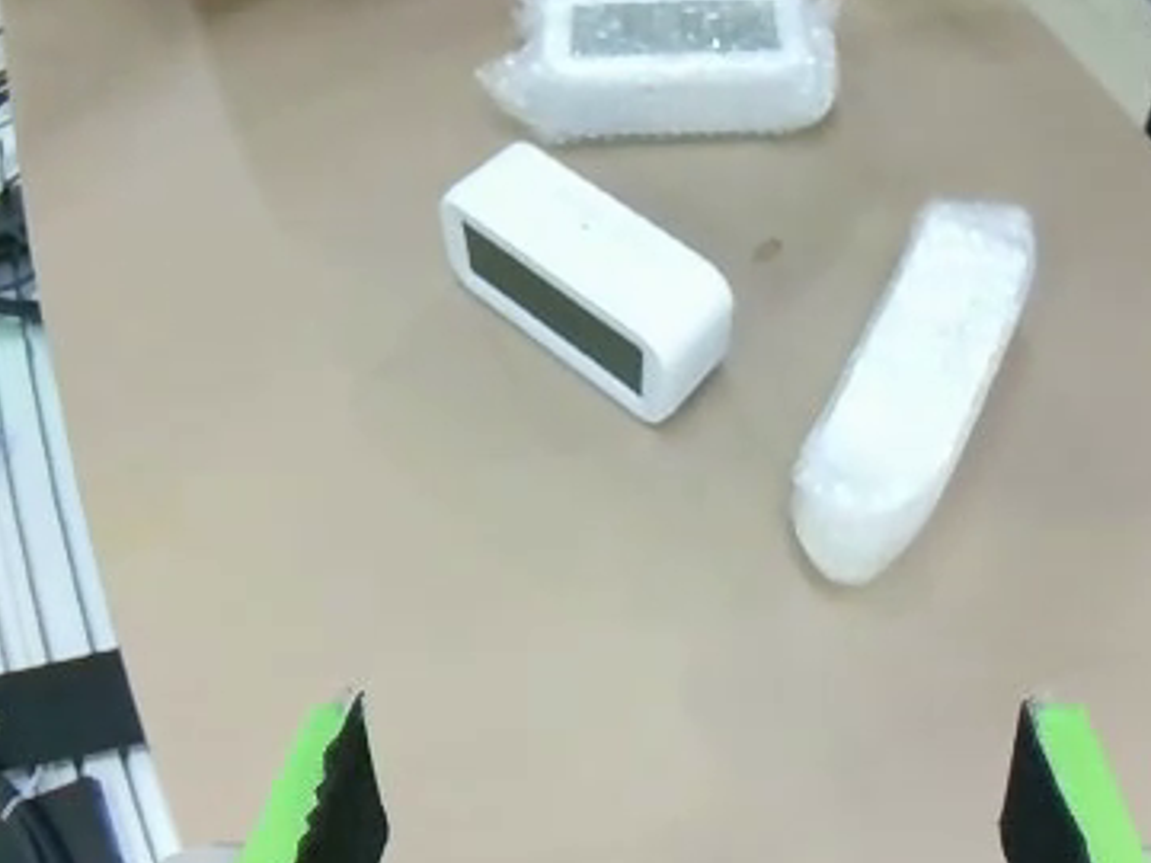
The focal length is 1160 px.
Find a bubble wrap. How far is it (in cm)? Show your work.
Position in the image: (880, 452)
Endpoints: (852, 357), (977, 420)
Apparent span = √((977 - 852)² + (420 - 357)²) = 140 px
Actual span ≈ 5.6 cm
Depth = focal length · actual span / apparent span = 1160 · 5.6 / 140 = 46.4 cm
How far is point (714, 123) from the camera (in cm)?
59.7
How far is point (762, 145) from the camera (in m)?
0.61
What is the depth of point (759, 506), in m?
0.50
